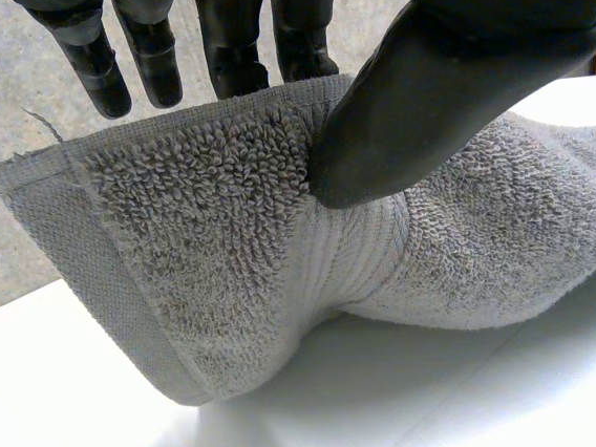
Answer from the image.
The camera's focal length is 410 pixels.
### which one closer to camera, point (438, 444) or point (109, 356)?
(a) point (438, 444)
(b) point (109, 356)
a

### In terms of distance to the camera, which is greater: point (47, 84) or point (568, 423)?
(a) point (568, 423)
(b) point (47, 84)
b

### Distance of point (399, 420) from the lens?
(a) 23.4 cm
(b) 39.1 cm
a

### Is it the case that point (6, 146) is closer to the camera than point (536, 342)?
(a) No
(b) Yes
a

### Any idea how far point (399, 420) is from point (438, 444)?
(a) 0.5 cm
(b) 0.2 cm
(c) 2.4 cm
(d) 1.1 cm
c

